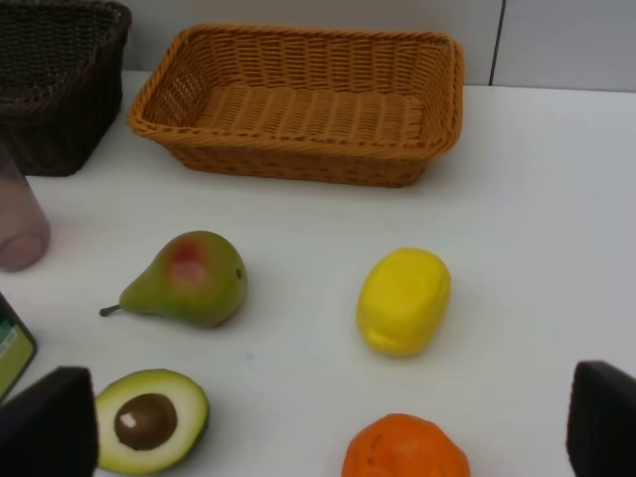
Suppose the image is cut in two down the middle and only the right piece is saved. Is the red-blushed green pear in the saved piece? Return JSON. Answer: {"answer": "no"}
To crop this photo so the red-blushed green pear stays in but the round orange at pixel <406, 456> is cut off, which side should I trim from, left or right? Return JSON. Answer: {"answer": "right"}
